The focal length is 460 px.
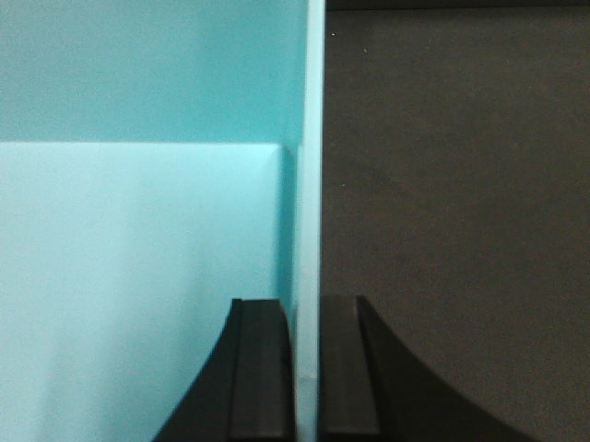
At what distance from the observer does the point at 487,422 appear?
70mm

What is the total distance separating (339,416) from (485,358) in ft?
1.408

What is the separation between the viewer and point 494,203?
1.849 ft

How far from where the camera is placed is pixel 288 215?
226 mm

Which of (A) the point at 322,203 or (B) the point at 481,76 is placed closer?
(A) the point at 322,203

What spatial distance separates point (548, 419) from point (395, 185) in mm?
296

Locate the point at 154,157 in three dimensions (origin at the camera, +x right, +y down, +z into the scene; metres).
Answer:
(-0.074, -0.025, 0.239)

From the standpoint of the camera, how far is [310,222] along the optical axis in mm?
120

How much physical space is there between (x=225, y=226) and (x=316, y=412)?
0.146 meters

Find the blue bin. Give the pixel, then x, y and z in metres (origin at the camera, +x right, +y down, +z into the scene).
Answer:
(139, 231), at (-0.074, 0.012, 0.215)

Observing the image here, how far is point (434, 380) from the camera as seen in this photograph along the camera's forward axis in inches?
3.20

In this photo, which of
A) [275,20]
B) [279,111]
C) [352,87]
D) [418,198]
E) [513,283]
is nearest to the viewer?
[275,20]

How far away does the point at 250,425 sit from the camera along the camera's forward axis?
75mm

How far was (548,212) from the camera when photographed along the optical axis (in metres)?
0.553

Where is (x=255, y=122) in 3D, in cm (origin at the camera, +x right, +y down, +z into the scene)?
(-2.2, -4.6, 25.1)

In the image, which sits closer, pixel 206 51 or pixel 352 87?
pixel 206 51

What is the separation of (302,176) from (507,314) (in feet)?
1.416

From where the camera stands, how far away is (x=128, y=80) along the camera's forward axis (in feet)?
0.763
